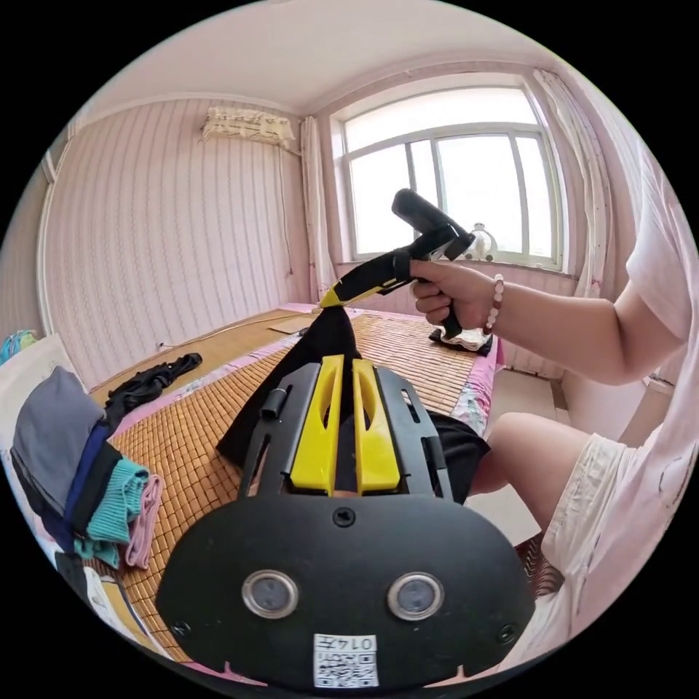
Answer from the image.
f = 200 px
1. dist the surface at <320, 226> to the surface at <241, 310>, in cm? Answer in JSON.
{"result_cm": 152.4}
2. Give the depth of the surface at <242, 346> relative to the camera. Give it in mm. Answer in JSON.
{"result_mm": 1409}
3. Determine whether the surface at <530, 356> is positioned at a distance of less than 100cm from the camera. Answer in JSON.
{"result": false}
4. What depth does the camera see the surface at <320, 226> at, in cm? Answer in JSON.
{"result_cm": 243.1}
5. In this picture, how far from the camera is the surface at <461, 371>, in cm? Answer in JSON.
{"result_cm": 85.1}
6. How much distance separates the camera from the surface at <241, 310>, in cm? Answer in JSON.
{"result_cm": 224.1}
